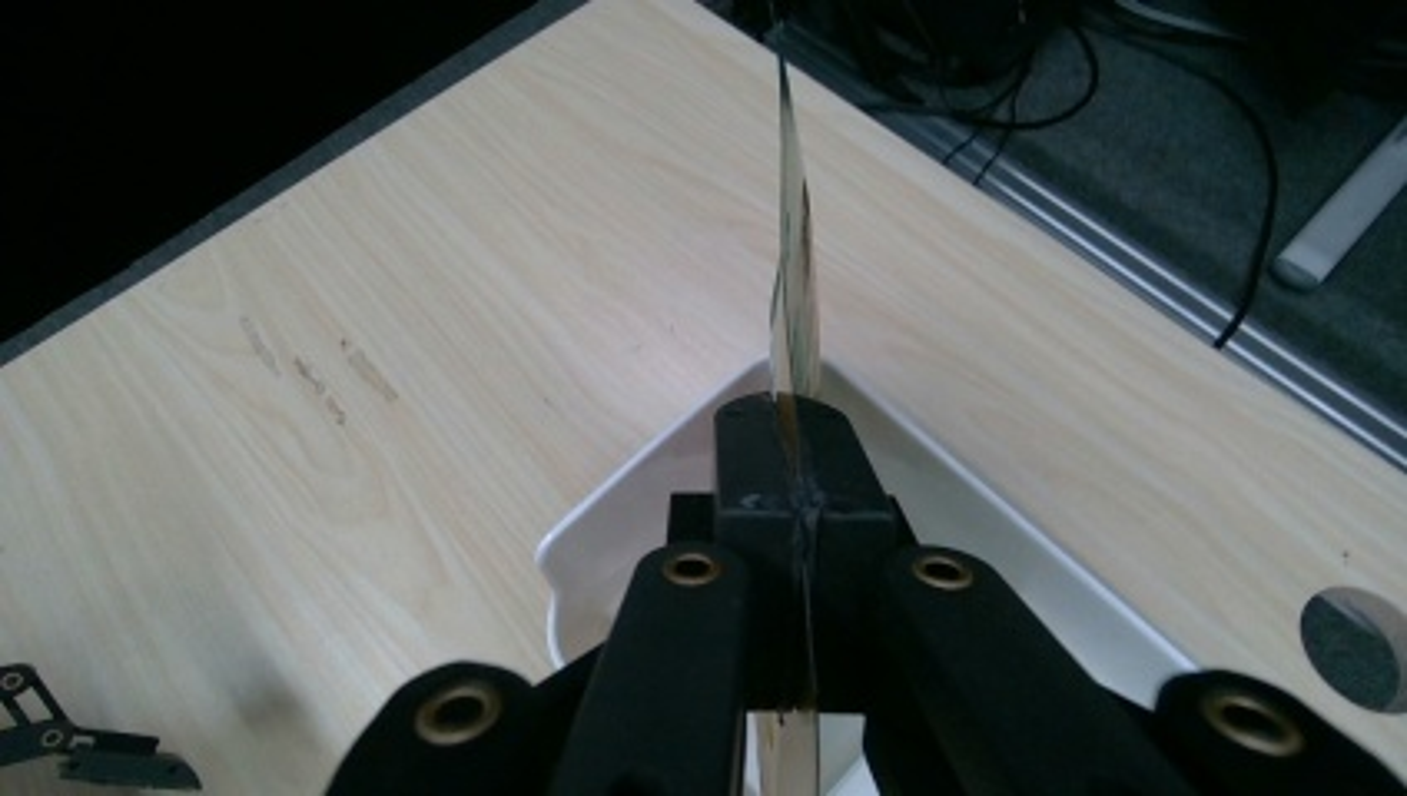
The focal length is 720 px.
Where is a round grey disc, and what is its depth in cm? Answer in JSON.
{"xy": [1358, 648], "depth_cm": 29.6}
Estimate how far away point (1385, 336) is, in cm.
104.7
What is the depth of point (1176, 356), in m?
0.352
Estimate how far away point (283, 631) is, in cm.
31.6
